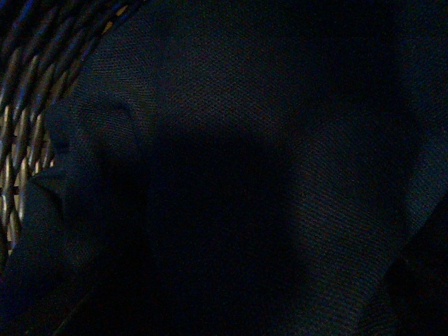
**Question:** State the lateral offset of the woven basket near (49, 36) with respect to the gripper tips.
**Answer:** Left: 10 cm

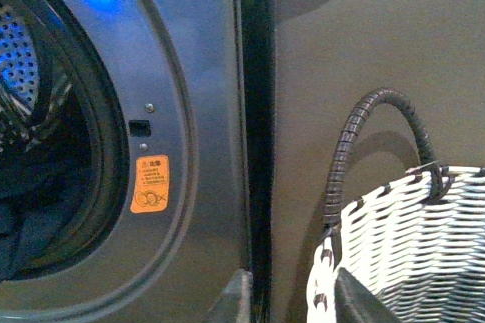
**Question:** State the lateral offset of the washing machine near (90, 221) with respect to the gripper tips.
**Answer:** Left: 17 cm

